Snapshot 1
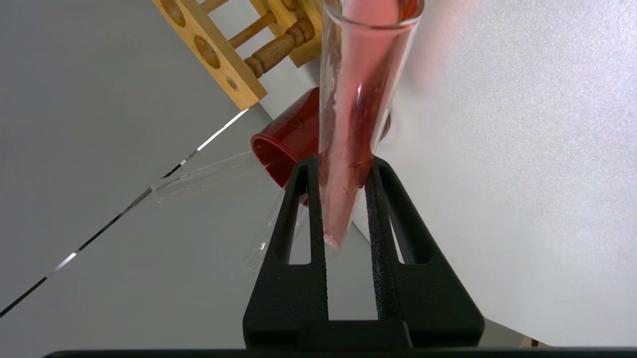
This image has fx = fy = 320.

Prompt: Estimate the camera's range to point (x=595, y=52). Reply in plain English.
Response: Maybe 0.139 metres.

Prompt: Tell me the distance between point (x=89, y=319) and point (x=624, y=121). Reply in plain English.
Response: It comes to 0.483 metres.

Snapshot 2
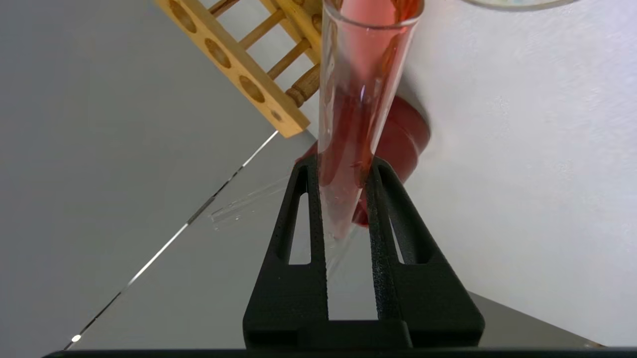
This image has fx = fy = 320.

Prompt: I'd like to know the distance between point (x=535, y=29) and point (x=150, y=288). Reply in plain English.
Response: My estimate is 0.435 metres.

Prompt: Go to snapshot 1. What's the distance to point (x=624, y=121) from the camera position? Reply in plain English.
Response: It's about 0.149 metres away.

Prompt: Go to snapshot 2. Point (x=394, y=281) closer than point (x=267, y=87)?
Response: yes

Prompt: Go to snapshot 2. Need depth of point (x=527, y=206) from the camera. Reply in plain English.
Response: Roughly 0.256 metres.

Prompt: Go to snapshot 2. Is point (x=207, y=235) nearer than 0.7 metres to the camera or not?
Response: yes

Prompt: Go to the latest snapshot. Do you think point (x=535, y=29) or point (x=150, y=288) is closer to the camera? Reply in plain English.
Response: Looks like point (x=535, y=29).

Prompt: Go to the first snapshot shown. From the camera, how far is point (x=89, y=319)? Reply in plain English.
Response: Roughly 0.354 metres from the viewpoint.

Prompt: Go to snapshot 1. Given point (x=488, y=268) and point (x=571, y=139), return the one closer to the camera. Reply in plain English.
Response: Point (x=571, y=139) is in front.

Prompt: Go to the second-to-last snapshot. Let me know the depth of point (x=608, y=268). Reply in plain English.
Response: I'd estimate 0.219 metres.

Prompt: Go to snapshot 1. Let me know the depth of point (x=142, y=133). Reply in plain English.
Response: About 0.370 metres from the camera.

